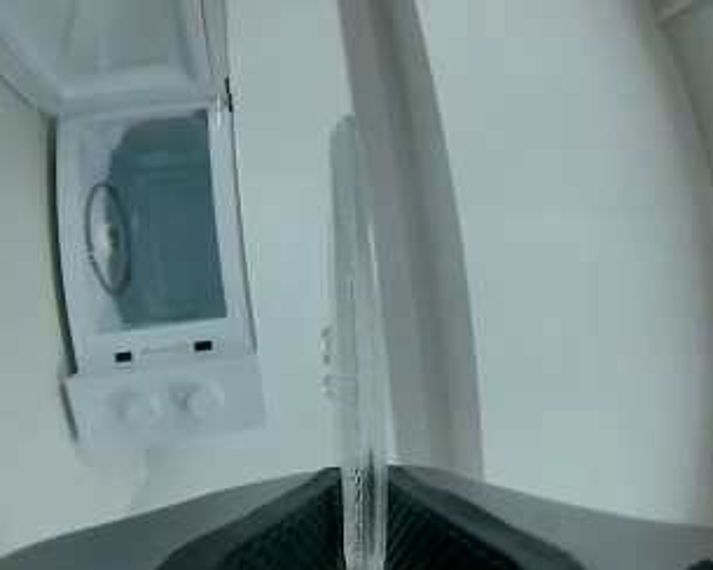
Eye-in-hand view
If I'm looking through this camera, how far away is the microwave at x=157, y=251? Approx. 64.0 centimetres
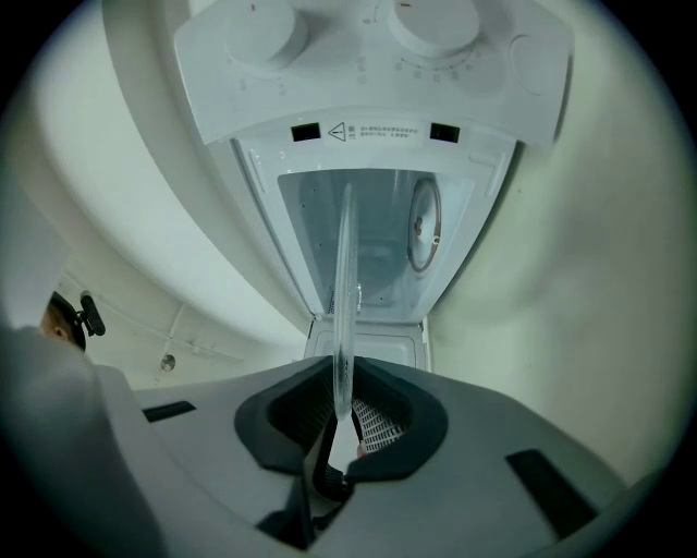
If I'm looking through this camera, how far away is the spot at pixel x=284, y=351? Approx. 292.7 centimetres
